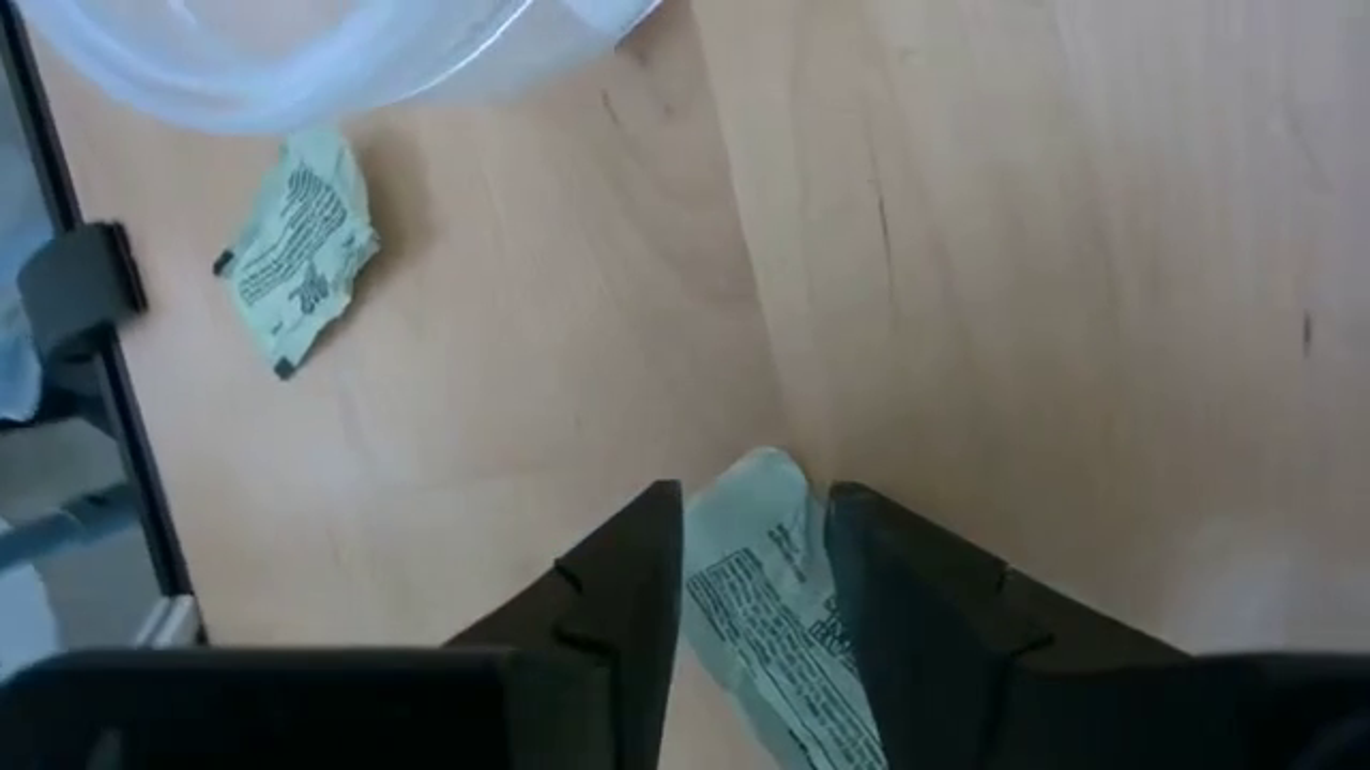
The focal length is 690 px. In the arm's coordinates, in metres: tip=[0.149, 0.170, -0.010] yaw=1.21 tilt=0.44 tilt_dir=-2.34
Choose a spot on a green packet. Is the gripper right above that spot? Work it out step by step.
Green packet: pixel (765, 582)
Spot straight below the gripper: (756, 506)
Offset right in the image ≈ 0.004 m
Offset up in the image ≈ -0.009 m
Image right, in the arm's axes = (cos(yaw), sin(yaw)) = (cos(1.21), sin(1.21)) = (0.353, 0.936)
Image up, in the arm's axes = (-sin(yaw), cos(yaw)) = (-0.936, 0.353)
Move = offset right * image right + offset up * image up = 0.004 * (0.353, 0.936) + (-0.009) * (-0.936, 0.353) = (0.010, 0.001) m
Target = tip + move = (0.149, 0.170) + (0.010, 0.001) = (0.159, 0.171) m
Length of the move = sqrt(0.010^2 + 0.001^2) = 0.010 m
Lined up (within 0.02 m)? 0.010 < 0.02, so yes
